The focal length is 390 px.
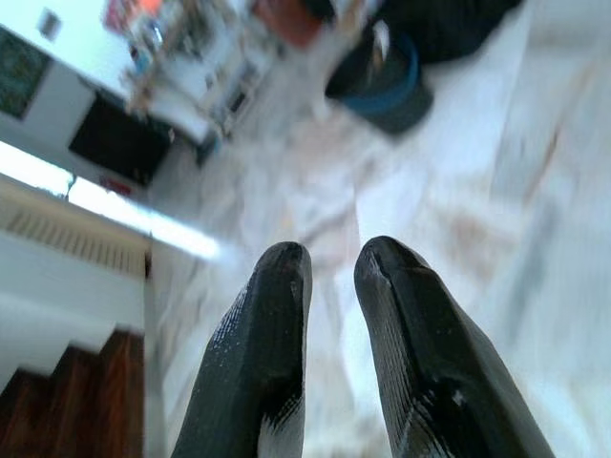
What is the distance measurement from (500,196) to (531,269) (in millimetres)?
204

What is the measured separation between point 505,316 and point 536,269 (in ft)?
0.407

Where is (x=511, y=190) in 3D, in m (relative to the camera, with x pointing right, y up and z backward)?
(0.501, 0.094, -0.953)

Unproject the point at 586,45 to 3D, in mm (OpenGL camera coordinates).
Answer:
(699, 461, -967)

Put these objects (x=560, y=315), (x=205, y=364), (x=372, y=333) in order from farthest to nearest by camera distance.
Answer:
1. (x=560, y=315)
2. (x=372, y=333)
3. (x=205, y=364)

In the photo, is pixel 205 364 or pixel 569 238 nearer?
pixel 205 364

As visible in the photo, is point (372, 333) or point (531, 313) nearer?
point (372, 333)

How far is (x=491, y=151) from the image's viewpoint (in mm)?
1036

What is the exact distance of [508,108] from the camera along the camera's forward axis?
3.489 ft

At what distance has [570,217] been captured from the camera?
848 mm

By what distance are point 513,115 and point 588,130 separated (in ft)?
0.664

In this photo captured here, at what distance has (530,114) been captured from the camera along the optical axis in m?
1.006

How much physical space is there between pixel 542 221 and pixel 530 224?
0.084 ft

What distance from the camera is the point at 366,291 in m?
0.089

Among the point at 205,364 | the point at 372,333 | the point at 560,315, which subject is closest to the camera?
the point at 205,364

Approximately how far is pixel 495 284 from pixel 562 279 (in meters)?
0.132

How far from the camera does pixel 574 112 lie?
3.014 ft

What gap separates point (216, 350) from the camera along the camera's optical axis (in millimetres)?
66

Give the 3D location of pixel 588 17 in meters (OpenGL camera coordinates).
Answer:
(0.732, 0.552, -1.007)

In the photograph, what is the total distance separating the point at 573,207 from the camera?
850 millimetres

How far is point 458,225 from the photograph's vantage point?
1015 millimetres

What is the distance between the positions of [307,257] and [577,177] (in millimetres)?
983

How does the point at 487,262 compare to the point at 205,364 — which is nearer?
the point at 205,364
